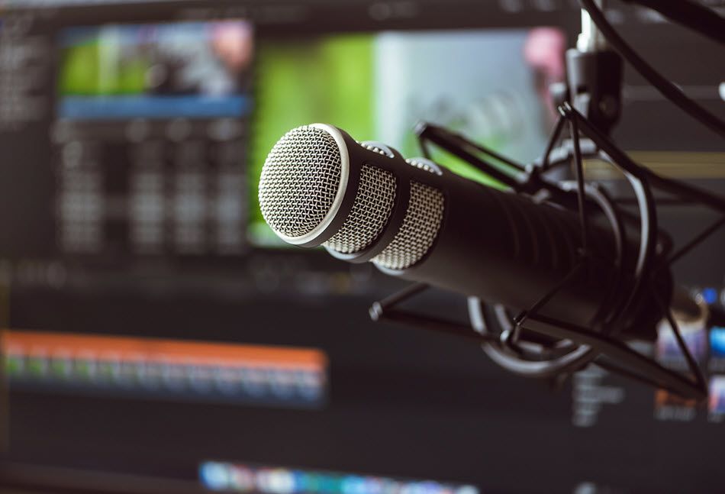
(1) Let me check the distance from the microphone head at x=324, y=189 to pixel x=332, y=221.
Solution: 1.4 centimetres
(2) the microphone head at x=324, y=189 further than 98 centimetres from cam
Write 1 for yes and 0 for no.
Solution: 0
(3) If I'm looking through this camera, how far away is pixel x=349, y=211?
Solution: 52.9 centimetres
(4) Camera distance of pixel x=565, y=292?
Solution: 61.5 centimetres
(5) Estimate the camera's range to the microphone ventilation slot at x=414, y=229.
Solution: 56.5 centimetres
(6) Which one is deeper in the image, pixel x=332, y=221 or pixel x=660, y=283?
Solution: pixel x=660, y=283
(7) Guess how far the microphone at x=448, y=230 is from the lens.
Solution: 57.6 centimetres
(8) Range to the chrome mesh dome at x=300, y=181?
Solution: 53.0 centimetres
